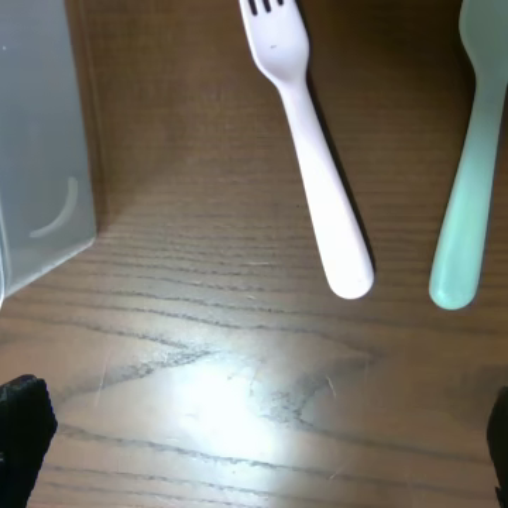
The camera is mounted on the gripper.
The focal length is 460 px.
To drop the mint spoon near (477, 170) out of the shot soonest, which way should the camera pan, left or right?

left

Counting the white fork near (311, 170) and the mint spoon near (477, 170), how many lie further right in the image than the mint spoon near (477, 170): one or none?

none

